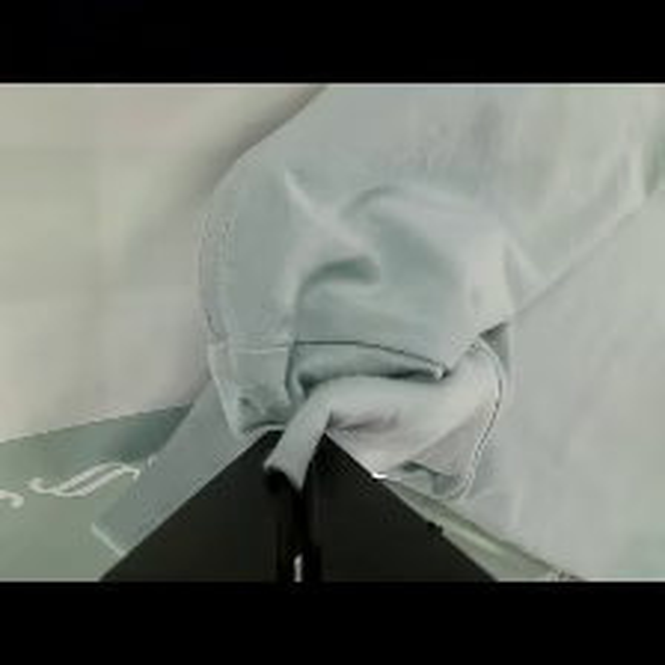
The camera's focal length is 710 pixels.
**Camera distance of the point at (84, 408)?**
209mm

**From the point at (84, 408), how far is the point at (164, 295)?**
41mm

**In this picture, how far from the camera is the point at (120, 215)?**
195mm

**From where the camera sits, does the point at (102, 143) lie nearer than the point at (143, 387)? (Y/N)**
Y

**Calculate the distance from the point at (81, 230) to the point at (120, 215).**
11mm

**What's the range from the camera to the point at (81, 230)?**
191mm

